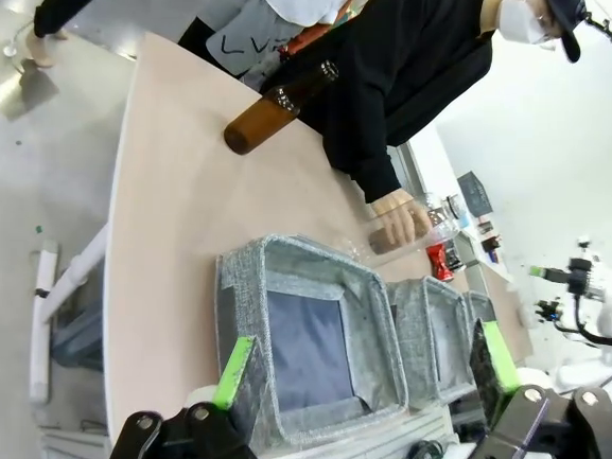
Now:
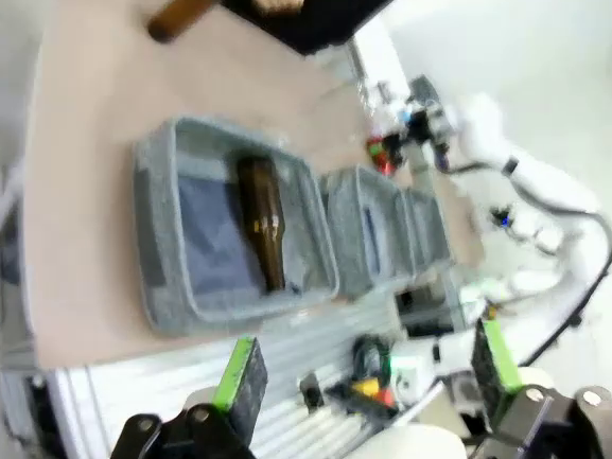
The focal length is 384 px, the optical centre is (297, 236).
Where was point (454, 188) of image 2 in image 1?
[504, 282]
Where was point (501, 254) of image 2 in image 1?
[548, 348]
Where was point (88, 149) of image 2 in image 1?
[171, 262]
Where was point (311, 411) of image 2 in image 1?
out of view
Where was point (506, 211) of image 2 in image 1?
[554, 303]
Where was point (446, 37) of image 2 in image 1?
[490, 131]
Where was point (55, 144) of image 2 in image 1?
[138, 255]
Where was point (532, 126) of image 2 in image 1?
[577, 215]
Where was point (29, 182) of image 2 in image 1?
[111, 293]
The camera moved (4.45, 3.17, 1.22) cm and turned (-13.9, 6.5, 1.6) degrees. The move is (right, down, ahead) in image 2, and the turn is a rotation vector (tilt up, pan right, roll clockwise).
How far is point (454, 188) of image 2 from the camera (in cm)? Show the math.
Same point in image 1: (504, 282)
Lens distortion: too large to triangulate
Estimated depth ≈ 228.0 cm
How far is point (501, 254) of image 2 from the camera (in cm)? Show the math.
Same point in image 1: (548, 348)
Lens distortion: too large to triangulate
Estimated depth ≈ 301.9 cm
